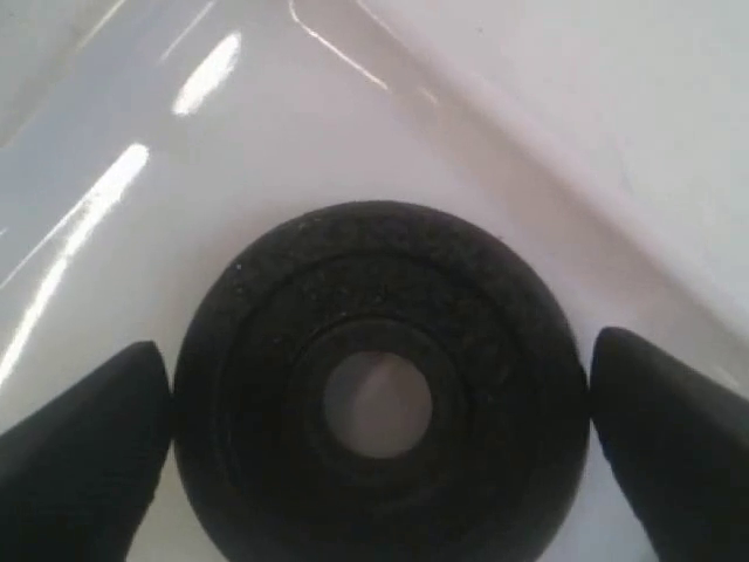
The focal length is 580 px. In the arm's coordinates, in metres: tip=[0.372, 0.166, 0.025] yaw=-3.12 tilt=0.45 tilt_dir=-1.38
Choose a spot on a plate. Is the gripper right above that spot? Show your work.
Plate: pixel (492, 376)
Going straight down, the gripper lands at: (373, 399)
Error right in the picture ≈ 0.024 m
Error up in the picture ≈ 0.008 m
Picture right, in the arm's axes = (cos(yaw), sin(yaw)) = (cos(-3.12), sin(-3.12)) = (-1.000, -0.022)
Picture up, in the arm's axes = (-sin(yaw), cos(yaw)) = (0.022, -1.000)
Move = error right × picture right + error up × picture up = 0.024 × (-1.000, -0.022) + 0.008 × (0.022, -1.000) = (-0.024, -0.009) m
Target = tip + move = (0.372, 0.166) + (-0.024, -0.009) = (0.348, 0.157) m
Distance to move = √((-0.024)² + (-0.009)²) = 0.026 m
Lined up (within 0.02 m)? 0.026 ≥ 0.02, so no
